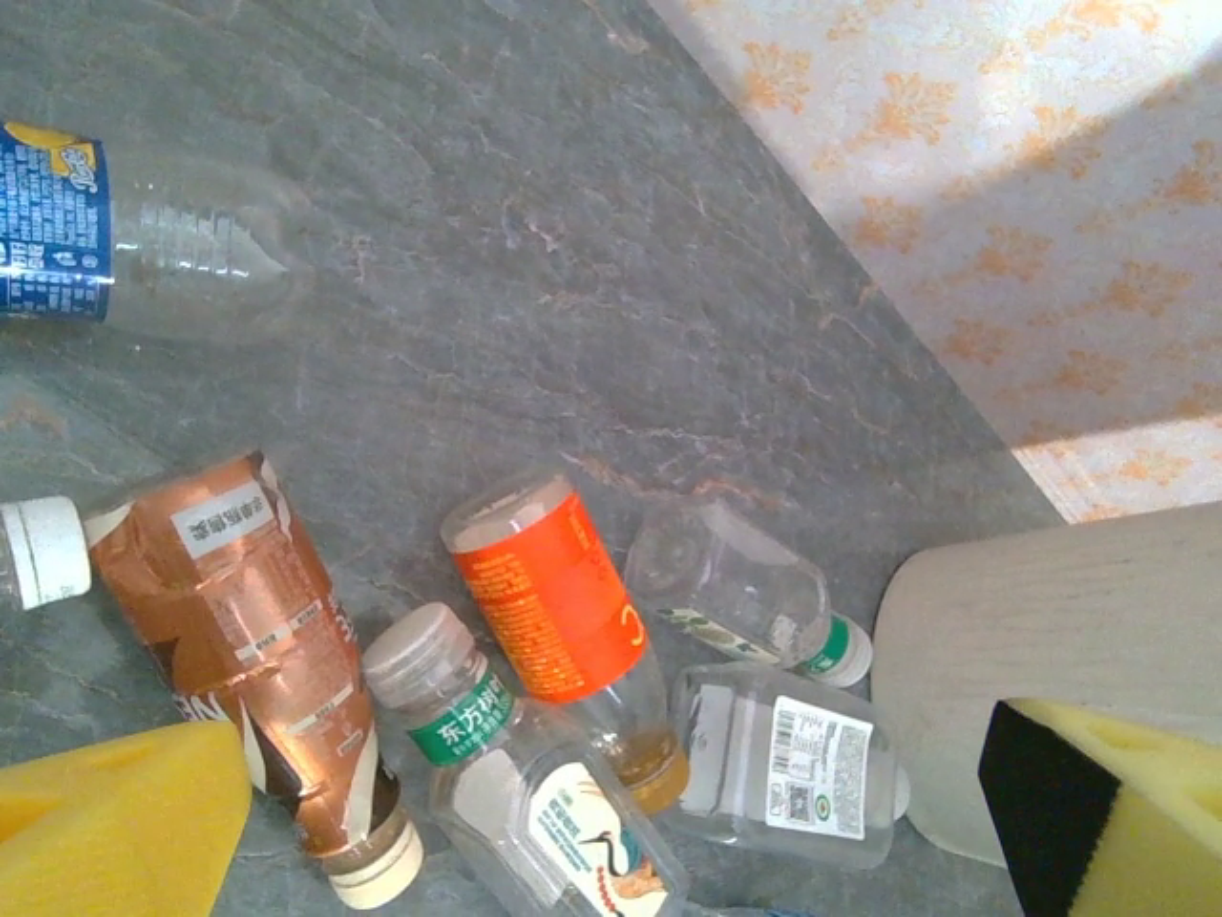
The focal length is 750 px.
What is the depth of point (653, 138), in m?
0.474
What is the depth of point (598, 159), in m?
0.439
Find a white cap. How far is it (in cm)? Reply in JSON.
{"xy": [44, 530], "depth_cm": 20.5}
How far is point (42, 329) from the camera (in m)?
0.253
